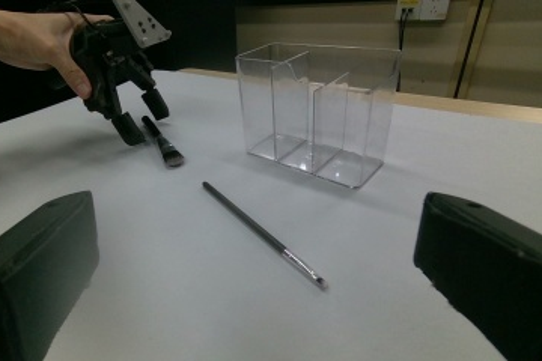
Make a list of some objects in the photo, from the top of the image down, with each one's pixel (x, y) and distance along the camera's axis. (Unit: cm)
1. clear acrylic organizer: [324, 112], 25.7 cm
2. thin makeup brush: [172, 157], 34.3 cm

